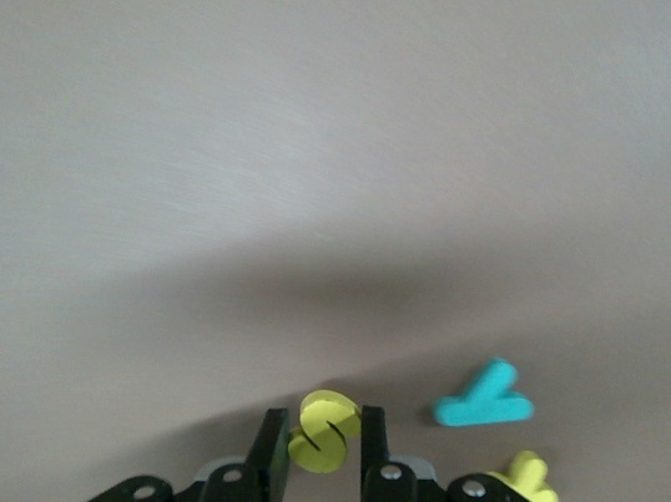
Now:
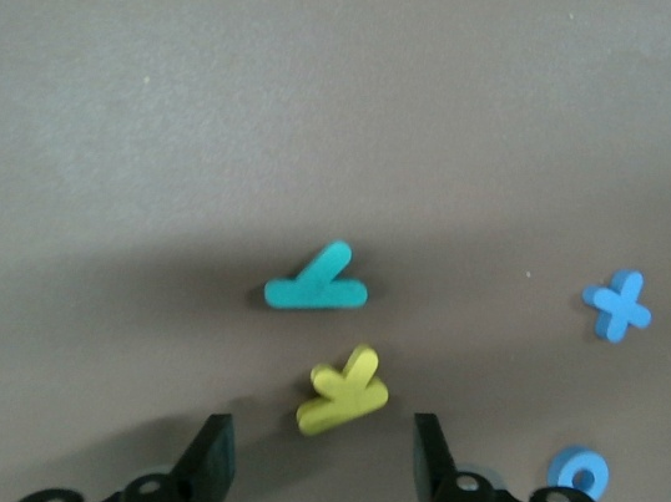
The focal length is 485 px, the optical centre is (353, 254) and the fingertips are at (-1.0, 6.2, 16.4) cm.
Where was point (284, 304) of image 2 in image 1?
[454, 421]
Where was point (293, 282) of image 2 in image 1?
[461, 401]
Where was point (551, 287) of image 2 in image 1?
out of view
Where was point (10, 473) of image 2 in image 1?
out of view
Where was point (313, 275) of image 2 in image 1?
[480, 394]
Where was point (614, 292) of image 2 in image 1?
out of view
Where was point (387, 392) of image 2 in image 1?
[555, 497]
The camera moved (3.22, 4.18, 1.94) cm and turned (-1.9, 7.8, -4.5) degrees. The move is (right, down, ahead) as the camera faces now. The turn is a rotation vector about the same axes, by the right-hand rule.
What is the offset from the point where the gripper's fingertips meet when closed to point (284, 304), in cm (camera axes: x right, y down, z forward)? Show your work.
Match in image 1: (454, 421)
Lens distortion: small
Corrected for the turn = (454, 421) rotated by (1.9, -7.8, 4.5) degrees = (374, 405)
Shift in y = 405 − 304 = 101 px
Pixels from centre = 405 − 254 = 151 px
Depth = (focal length × move down − pixels from centre × move ahead) / shift = (485 × 4.18 − 151 × 1.94) / 101 = (2027.3 − 292.94) / 101 = 1734.36 / 101 = 17.2 cm
Right of the camera = (x − centre x) × depth / focal length = (284 − 353) × 17.2 / 485 = -2.4 cm
Down from the camera = (y − centre y) × depth / focal length = (304 − 254) × 17.2 / 485 = 1.8 cm
Offset = (right, down, depth) − fingertips = (-2.4, 1.8, 17.2) − (-1.0, 6.2, 16.4) = (-1.4, -4.4, 0.8) cm
Is that point where the fingertips would close? no
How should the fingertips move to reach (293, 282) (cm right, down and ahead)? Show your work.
Match in image 1: (461, 401)
Lens distortion: small
Corrected for the turn = (461, 401) rotated by (1.9, -7.8, 4.5) degrees = (382, 386)
Shift in y = 386 − 282 = 104 px
Pixels from centre = 386 − 254 = 132 px
Depth = (focal length × move down − pixels from centre × move ahead) / shift = (485 × 4.18 − 132 × 1.94) / 104 = (2027.3 − 256.08) / 104 = 1771.22 / 104 = 17.0 cm
Right of the camera = (x − centre x) × depth / focal length = (293 − 353) × 17.0 / 485 = -2.1 cm
Down from the camera = (y − centre y) × depth / focal length = (282 − 254) × 17.0 / 485 = 1.0 cm
Offset = (right, down, depth) − fingertips = (-2.1, 1.0, 17.0) − (-1.0, 6.2, 16.4) = (-1.1, -5.2, 0.6) cm
Is that point where the fingertips would close? no
